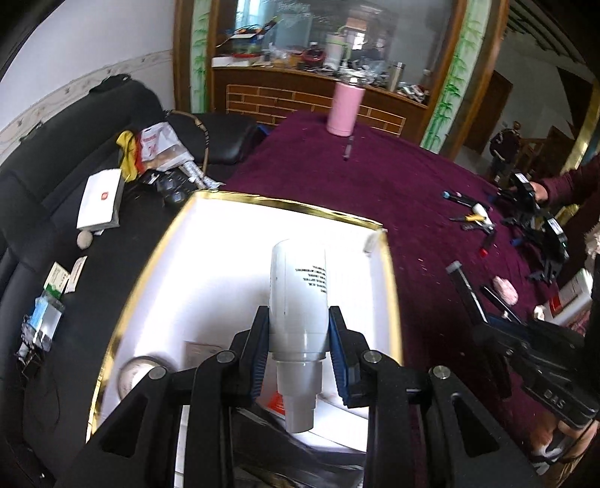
Question: ok so the spot at pixel column 339, row 422 and the spot at pixel column 344, row 387, which one is further away from the camera in this shot
Answer: the spot at pixel column 339, row 422

Question: I'd like to know how much farther the spot at pixel column 177, row 284 is than the spot at pixel column 246, row 343 from where the camera is. Roughly is fine.
Answer: 11 cm

Question: In this picture, how far from the camera is the spot at pixel column 450, row 122? Roughly is fine.
Answer: 103 cm

Question: Compare the depth of the spot at pixel column 419, row 292 and the spot at pixel column 200, row 371. Which is farther?
Answer: the spot at pixel column 419, row 292

